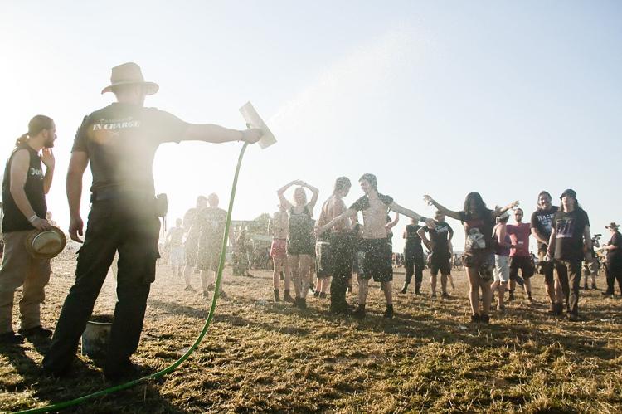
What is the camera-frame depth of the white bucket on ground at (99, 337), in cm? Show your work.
Edge pixels: (100, 314), (90, 358)
Actual size across the line of sight ≈ 39.9 cm
Size in the image = √((100 - 90)² + (358 - 314)²) = 45 px
Focal length ≈ 370 px
Depth = focal length · actual size / size in the image = 370 · 39.9 / 45 = 328.1 cm
